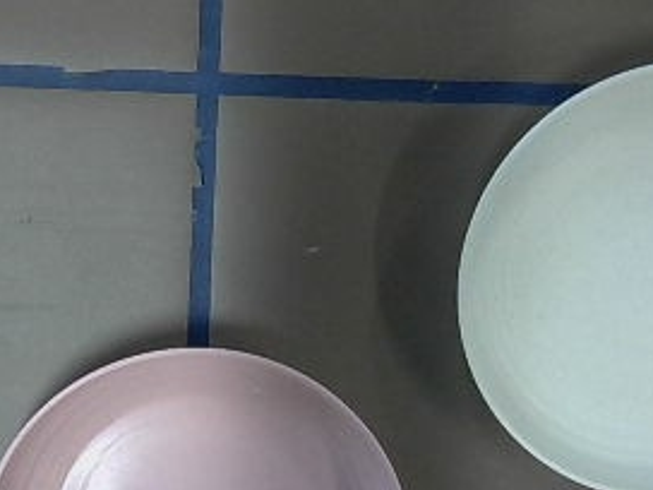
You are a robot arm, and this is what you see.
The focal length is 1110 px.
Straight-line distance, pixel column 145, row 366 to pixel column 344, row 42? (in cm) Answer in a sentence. The Euclidean distance from pixel column 145, row 366 to pixel column 344, row 42 measures 17.5 centimeters.
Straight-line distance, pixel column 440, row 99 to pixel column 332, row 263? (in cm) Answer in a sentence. The Euclidean distance from pixel column 440, row 99 to pixel column 332, row 263 measures 9.0 centimeters.
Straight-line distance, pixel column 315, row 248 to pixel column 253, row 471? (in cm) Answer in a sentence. The Euclidean distance from pixel column 315, row 248 to pixel column 253, row 471 measures 11.4 centimeters.
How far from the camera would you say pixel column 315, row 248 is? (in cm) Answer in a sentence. Pixel column 315, row 248 appears at a camera distance of 51.9 centimeters.
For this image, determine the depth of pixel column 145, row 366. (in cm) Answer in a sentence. The camera sees pixel column 145, row 366 at a depth of 51.3 centimeters.
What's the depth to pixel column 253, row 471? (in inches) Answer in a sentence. The camera is separated from pixel column 253, row 471 by 21.1 inches.
